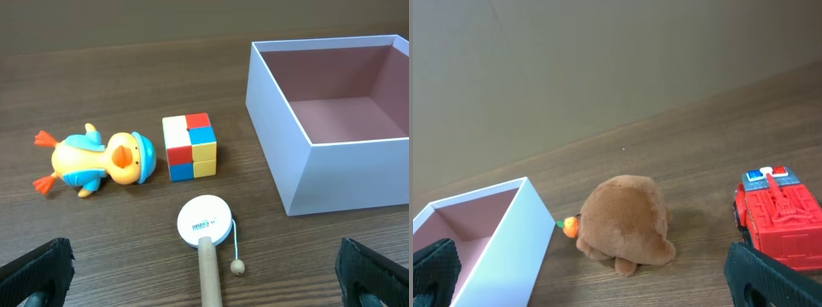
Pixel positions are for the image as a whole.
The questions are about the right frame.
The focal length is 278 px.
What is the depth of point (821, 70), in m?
0.493
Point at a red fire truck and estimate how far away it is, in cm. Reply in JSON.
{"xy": [784, 217], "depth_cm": 20.3}
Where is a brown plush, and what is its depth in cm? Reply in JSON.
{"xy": [625, 226], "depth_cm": 26.7}
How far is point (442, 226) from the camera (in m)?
0.438
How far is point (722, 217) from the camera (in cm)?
30.9
